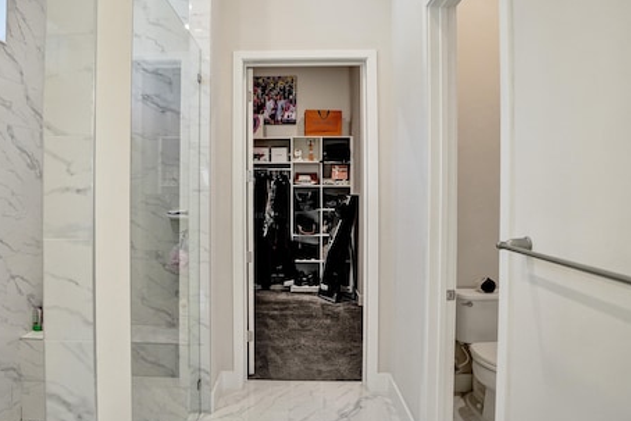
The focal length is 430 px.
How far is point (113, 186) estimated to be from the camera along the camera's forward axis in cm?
111

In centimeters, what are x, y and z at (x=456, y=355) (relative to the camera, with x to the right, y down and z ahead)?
(84, 88, 274)

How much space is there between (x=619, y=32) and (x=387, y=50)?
203 centimetres

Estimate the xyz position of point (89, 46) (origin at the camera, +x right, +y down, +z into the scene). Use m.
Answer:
(-0.55, -0.40, 0.99)

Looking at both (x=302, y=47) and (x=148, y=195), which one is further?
(x=302, y=47)

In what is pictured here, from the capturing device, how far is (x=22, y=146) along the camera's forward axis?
85.5 inches

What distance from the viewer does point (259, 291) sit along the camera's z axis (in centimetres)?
544

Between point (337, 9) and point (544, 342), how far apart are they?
2.32 metres

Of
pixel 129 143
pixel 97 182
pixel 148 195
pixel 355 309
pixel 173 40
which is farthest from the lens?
pixel 355 309

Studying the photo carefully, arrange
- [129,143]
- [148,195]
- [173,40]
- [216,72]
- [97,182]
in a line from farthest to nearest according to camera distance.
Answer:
1. [216,72]
2. [173,40]
3. [148,195]
4. [129,143]
5. [97,182]

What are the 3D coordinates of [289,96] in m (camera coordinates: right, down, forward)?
(-0.34, -1.44, 5.38)

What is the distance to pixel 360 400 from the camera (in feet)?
8.63

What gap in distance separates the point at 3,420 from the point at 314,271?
389cm

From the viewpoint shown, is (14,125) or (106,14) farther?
(14,125)

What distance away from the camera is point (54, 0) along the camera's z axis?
0.98m

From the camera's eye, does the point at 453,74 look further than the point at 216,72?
No

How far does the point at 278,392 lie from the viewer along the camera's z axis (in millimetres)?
2691

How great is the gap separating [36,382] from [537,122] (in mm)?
2501

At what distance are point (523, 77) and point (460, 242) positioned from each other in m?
1.61

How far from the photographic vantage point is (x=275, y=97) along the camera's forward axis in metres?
5.37

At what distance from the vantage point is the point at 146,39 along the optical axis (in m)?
1.53

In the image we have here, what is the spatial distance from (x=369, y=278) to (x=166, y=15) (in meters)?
1.87

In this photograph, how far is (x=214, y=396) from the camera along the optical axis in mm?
2475
